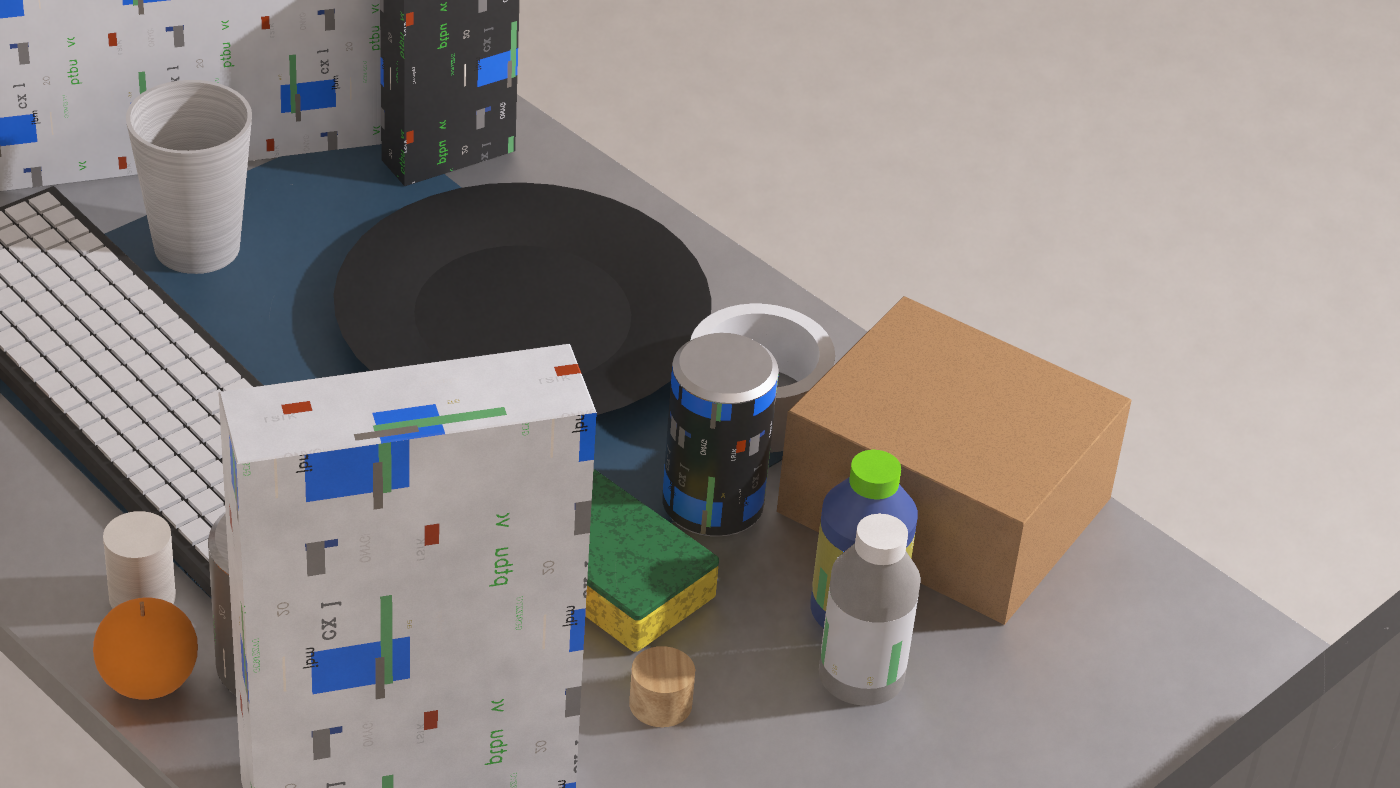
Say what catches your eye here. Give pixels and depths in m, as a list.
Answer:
- cylinder (662,686): 1.740 m
- box (962,450): 1.827 m

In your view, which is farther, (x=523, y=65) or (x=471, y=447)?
(x=523, y=65)

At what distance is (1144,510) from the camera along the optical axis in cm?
309.3

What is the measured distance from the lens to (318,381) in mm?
1516

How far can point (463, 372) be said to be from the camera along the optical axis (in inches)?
60.19

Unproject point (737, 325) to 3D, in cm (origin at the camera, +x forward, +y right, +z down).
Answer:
(197.9, 2.5, -4.6)

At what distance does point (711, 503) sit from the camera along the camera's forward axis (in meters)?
1.856

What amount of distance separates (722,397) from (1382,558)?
1451 mm

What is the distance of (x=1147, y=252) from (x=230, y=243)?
63.95 inches

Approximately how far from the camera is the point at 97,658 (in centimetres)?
172.3

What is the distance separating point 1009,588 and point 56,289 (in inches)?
26.80

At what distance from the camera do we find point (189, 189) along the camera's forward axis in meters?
1.985

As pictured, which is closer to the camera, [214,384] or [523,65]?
[214,384]

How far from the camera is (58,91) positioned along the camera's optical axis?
6.758ft

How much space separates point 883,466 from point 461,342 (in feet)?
1.214

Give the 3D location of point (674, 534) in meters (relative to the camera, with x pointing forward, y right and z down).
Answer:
(1.830, -0.016, 0.088)

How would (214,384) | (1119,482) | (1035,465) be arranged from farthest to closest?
(1119,482)
(214,384)
(1035,465)

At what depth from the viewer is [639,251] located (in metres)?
2.076
